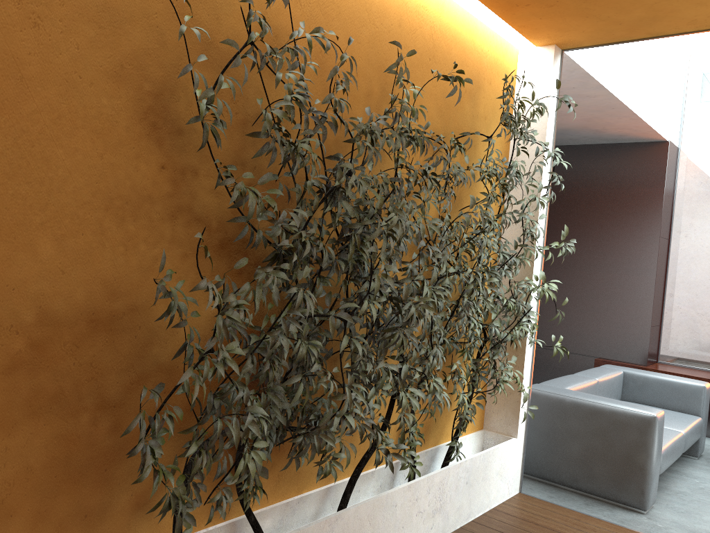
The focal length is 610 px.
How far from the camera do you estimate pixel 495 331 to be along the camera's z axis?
359cm

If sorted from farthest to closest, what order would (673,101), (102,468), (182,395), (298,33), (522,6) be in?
(673,101) > (522,6) > (298,33) > (182,395) > (102,468)

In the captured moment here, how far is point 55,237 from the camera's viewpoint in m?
1.86

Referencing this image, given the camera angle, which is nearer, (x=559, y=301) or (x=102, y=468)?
(x=102, y=468)

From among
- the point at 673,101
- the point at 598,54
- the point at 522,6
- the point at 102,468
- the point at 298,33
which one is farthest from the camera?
the point at 673,101

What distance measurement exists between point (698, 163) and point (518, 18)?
13.7ft

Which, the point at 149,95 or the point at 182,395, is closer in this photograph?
the point at 149,95

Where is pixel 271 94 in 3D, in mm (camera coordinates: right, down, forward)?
(-338, -697, 2486)

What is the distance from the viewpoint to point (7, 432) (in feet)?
5.92

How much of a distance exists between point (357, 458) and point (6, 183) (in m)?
2.10

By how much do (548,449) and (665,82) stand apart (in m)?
4.08

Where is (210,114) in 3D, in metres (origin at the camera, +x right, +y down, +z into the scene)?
(-0.53, -0.56, 2.26)

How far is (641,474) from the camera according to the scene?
13.1 feet

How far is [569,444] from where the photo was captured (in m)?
4.29

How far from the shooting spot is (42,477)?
1.90 metres

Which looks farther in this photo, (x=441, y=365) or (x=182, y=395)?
(x=441, y=365)

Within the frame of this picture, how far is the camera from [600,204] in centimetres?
691

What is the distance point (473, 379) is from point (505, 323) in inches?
16.2

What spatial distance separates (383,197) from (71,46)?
1.30 m

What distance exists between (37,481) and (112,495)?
0.28m

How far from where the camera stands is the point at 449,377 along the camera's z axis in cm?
313

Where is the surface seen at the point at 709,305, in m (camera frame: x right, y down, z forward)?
(3.82, 0.41, 6.62)

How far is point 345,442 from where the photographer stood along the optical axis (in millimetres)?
3053
